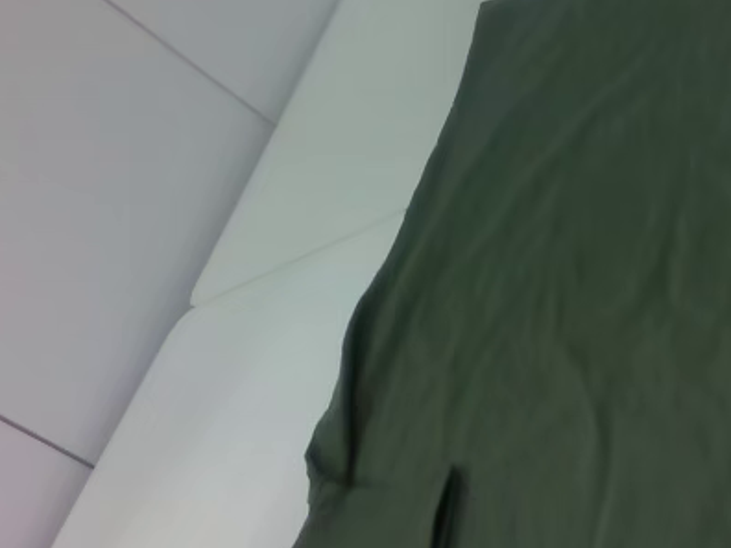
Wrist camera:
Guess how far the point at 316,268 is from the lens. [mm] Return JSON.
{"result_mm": 814}

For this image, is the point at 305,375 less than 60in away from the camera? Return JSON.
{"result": true}

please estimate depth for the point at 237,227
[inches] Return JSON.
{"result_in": 40.9}

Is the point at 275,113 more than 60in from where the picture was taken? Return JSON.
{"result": false}

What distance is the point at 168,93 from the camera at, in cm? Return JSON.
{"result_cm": 109.0}

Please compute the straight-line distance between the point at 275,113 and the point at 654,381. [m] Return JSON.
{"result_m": 0.773}

